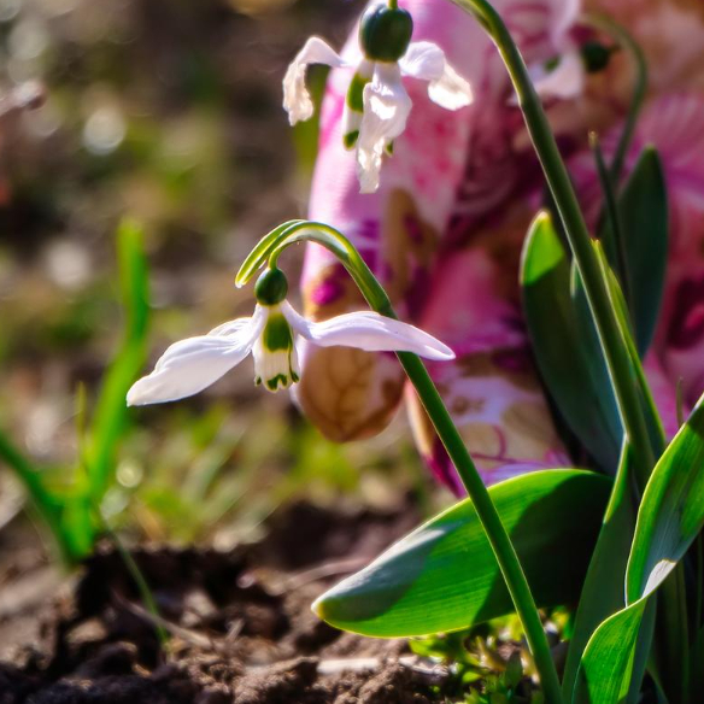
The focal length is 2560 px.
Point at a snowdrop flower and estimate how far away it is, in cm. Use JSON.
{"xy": [270, 347], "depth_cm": 35.8}
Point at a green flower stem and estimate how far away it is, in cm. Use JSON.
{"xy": [462, 471], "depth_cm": 38.5}
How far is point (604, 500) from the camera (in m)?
0.418
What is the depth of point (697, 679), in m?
0.418
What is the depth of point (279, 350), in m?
0.359
